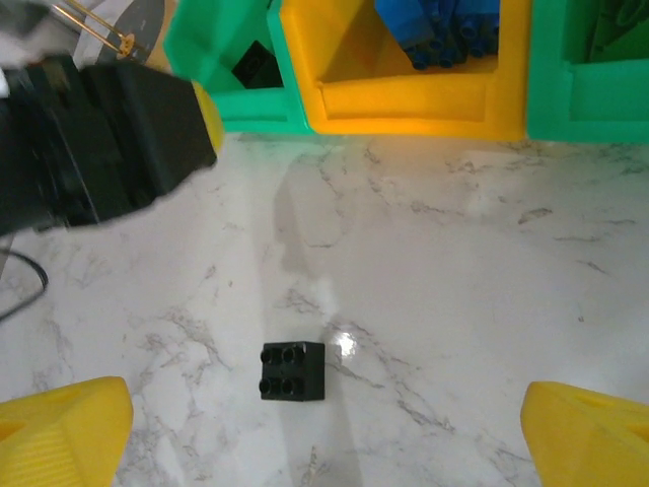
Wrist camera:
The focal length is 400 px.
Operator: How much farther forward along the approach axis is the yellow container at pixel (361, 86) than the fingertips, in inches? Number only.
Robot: 5.9
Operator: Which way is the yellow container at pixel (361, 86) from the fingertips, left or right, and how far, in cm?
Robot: right: 1.7
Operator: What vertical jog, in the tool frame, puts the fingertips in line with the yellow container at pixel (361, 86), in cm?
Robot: up: 6.1
